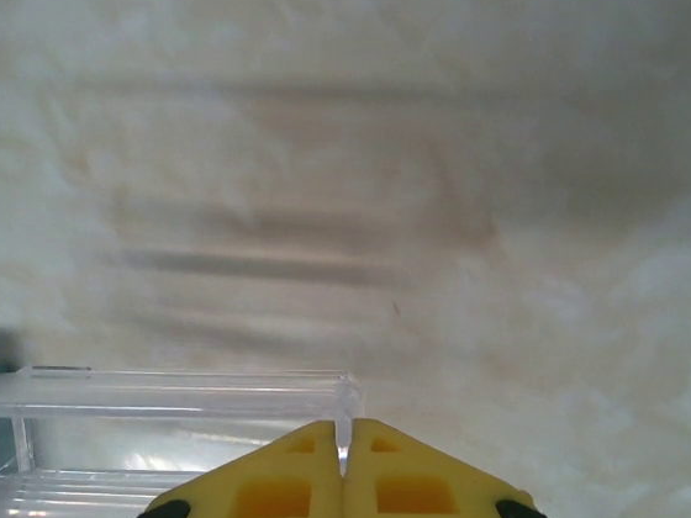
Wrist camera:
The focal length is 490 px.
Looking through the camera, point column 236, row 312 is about 7 in away.
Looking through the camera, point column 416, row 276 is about 7 in away.
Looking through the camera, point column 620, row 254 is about 6 in away.
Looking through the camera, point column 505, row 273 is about 7 in away.
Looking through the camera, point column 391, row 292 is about 7 in away.
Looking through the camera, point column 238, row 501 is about 3 in away.
